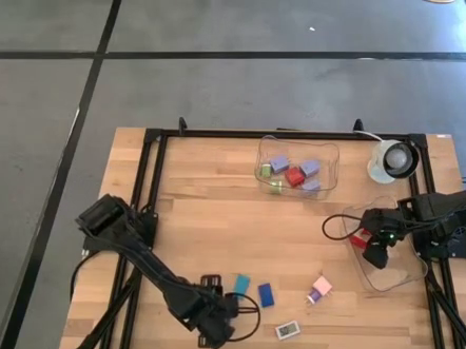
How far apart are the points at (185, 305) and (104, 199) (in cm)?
27.1
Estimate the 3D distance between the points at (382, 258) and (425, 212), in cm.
17.5
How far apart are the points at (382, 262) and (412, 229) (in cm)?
13.0
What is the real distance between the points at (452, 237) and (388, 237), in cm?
19.3
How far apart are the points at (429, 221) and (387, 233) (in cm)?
13.2
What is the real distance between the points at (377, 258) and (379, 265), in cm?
1.8
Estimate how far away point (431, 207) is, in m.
0.760
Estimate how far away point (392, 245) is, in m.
0.893
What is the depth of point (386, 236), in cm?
87.8
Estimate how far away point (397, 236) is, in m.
0.857
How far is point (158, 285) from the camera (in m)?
0.681
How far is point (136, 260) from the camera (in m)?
0.655
